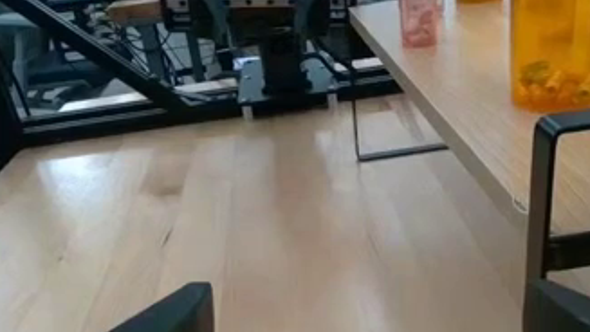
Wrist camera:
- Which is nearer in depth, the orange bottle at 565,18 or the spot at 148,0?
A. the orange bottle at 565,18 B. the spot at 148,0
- A
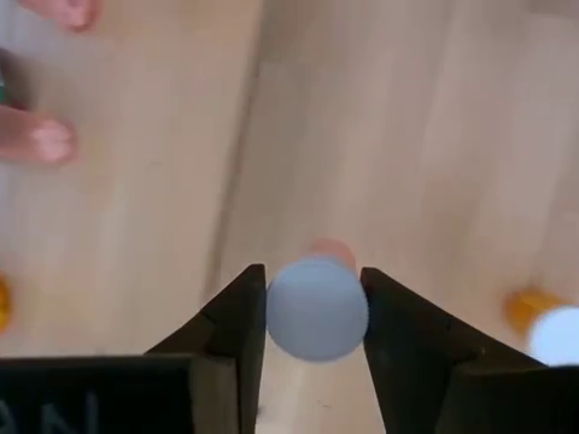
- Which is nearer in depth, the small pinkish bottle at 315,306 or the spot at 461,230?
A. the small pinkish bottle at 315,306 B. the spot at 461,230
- A
